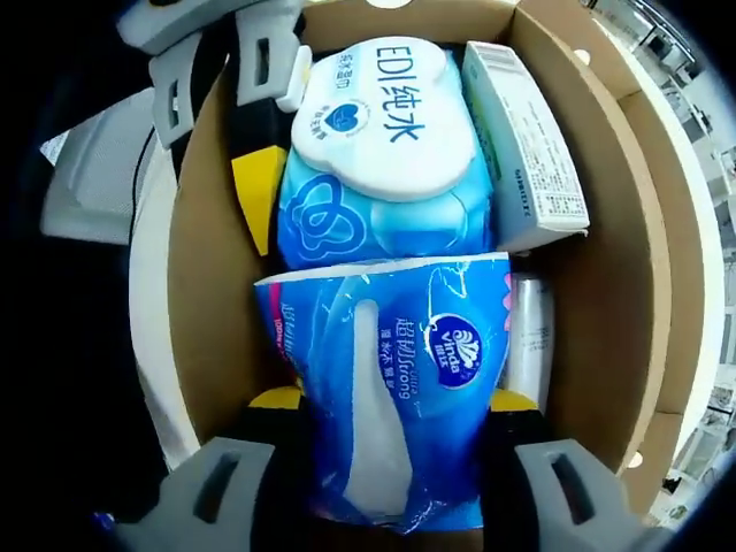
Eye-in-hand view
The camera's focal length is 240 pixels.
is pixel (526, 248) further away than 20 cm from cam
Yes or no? no
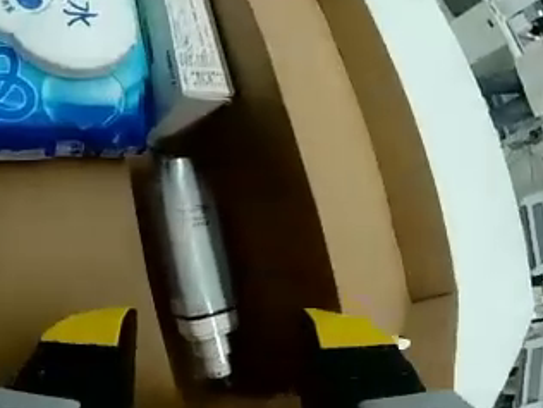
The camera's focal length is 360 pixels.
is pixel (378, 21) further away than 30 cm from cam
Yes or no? yes
